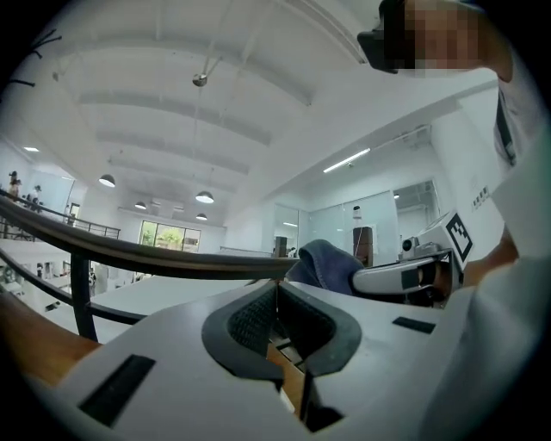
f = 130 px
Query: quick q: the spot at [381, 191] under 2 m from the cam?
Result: no
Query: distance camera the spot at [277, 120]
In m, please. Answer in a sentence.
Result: Along the camera's viewing axis, the spot at [277, 120] is 2.872 m out.
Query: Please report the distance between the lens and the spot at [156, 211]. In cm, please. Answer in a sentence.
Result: Seen from the camera, the spot at [156, 211] lies at a depth of 548.5 cm.
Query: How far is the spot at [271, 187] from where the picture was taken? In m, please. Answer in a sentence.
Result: The camera is separated from the spot at [271, 187] by 3.132 m.
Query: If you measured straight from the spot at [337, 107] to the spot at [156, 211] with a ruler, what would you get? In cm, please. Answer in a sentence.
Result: distance from the spot at [337, 107] to the spot at [156, 211] is roughly 856.7 cm
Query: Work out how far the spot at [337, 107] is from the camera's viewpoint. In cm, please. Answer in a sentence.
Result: The distance between the lens and the spot at [337, 107] is 162.2 cm.
